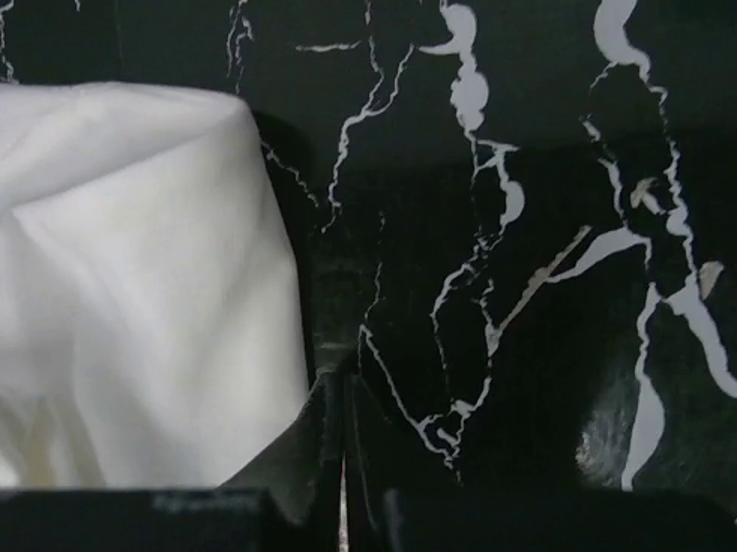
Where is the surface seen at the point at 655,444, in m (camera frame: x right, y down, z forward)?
(0.065, 0.039, 0.133)

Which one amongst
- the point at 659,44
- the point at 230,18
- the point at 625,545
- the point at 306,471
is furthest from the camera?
the point at 230,18

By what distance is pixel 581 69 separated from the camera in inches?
5.26

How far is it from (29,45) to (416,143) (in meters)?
0.119

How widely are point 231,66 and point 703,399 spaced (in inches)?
5.48

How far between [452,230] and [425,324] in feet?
0.078

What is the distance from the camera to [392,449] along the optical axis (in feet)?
0.312

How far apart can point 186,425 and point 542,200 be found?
11.0 centimetres

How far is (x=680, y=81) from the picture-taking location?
129mm

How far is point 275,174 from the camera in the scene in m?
0.154

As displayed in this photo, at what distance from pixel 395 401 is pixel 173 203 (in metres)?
0.076

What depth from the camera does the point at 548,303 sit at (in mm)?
138

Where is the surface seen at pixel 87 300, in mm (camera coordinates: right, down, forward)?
(-79, 7, 162)

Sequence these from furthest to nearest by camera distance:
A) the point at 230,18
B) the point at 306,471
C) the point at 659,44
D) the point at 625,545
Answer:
1. the point at 230,18
2. the point at 659,44
3. the point at 306,471
4. the point at 625,545

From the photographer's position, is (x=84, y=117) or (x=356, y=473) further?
(x=84, y=117)

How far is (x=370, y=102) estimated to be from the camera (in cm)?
14.6

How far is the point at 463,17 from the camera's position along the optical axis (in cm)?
14.0

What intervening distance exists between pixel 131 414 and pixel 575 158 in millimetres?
134

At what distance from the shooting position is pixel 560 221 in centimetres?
13.6

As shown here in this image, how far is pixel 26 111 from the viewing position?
0.169 metres

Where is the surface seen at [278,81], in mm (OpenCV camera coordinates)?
(-23, -49, 152)

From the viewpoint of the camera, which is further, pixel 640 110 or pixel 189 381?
pixel 189 381

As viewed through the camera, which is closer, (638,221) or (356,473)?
(356,473)
